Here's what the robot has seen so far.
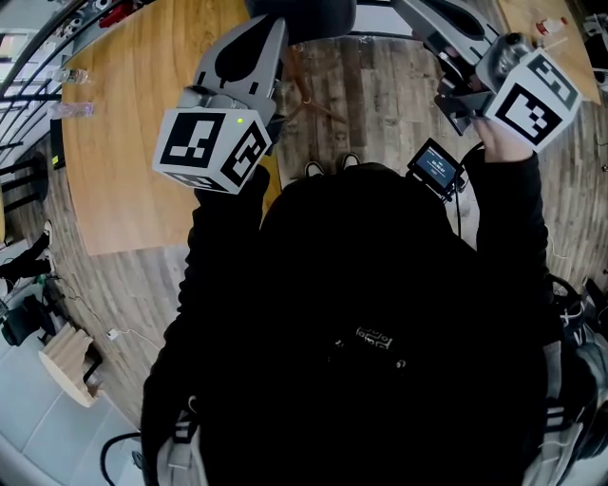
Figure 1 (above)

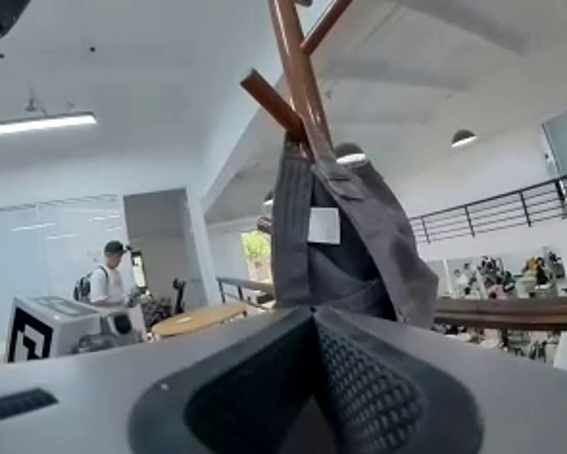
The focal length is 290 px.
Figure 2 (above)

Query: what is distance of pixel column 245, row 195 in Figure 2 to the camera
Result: 6.16 m from the camera.
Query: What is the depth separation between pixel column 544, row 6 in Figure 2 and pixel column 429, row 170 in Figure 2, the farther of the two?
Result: That's about 3.86 m.
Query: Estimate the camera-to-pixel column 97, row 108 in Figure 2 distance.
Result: 3.47 m from the camera.
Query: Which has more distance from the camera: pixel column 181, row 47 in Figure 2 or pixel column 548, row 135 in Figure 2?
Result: Pixel column 548, row 135 in Figure 2 lies farther out.
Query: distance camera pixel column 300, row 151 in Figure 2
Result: Maybe 0.25 m.
